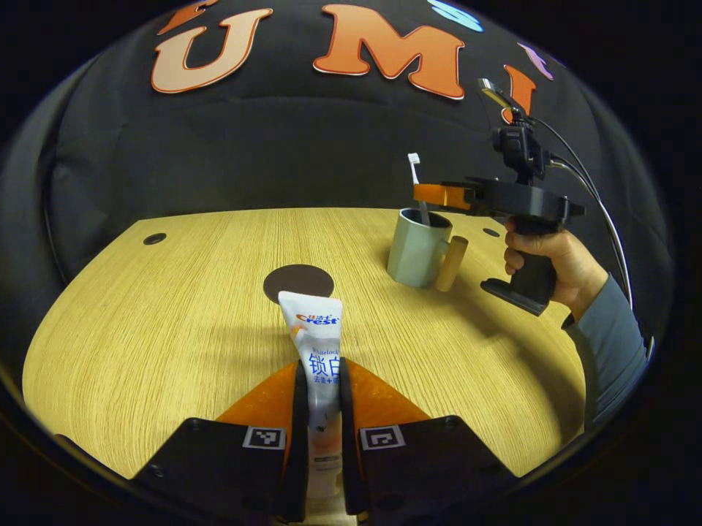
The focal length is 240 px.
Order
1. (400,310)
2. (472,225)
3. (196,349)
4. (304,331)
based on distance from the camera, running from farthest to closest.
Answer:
(472,225)
(400,310)
(196,349)
(304,331)

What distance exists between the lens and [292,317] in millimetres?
144

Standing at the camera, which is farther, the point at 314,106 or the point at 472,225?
the point at 472,225

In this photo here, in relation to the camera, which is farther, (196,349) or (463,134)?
(463,134)

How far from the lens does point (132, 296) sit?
0.243 m

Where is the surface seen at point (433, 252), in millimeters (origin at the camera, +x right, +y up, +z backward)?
(116, 17, -313)

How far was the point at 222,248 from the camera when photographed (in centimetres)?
39.9

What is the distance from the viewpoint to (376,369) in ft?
0.716

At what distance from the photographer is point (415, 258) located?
0.326 m

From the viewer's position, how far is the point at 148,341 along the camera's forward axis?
0.618 ft

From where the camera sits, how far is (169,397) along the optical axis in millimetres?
139

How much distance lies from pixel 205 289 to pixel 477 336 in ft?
1.291

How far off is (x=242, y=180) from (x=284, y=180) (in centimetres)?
11.0

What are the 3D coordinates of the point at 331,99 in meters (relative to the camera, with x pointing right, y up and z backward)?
(-0.028, 0.432, -0.418)

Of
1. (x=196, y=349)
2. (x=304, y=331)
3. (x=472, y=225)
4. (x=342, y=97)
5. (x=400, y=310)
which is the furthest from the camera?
(x=472, y=225)

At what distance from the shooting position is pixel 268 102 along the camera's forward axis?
15.32 inches

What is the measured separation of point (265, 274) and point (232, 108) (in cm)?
45.1

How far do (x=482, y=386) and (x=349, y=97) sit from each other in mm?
654

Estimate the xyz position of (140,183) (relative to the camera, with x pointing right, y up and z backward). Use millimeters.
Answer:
(-570, 266, -411)

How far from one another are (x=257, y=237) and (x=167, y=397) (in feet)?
1.233

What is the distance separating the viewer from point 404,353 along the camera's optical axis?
0.238 meters

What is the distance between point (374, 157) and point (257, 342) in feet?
1.780

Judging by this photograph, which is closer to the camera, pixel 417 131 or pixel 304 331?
pixel 304 331
